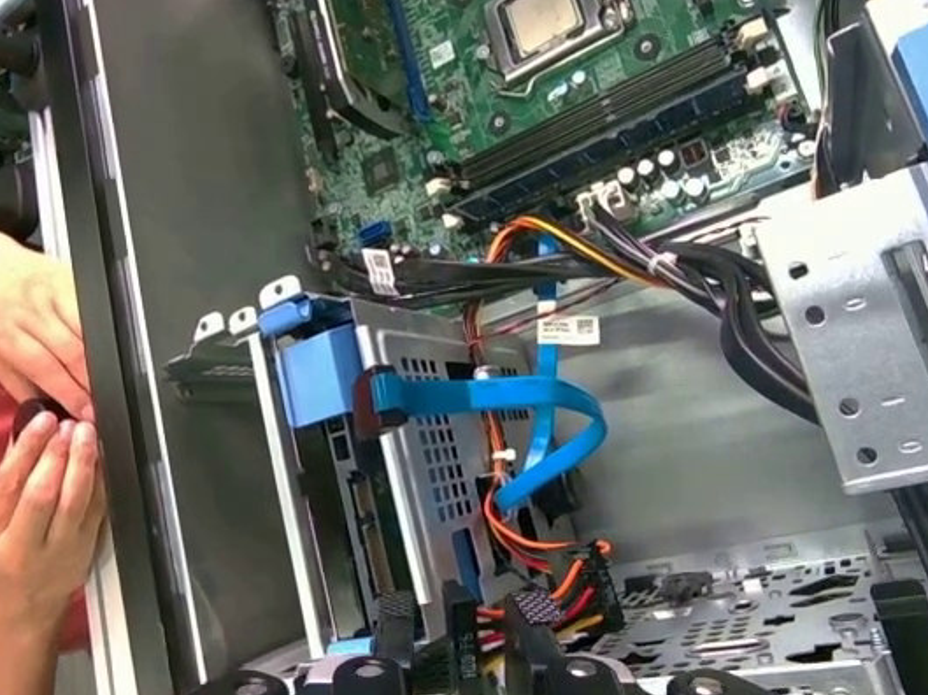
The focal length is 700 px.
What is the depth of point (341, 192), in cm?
40.4
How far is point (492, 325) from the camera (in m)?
0.355
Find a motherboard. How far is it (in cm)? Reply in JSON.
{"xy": [488, 74], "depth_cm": 36.0}
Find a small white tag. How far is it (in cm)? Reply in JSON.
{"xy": [558, 329], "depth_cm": 28.8}
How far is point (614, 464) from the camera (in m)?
0.335
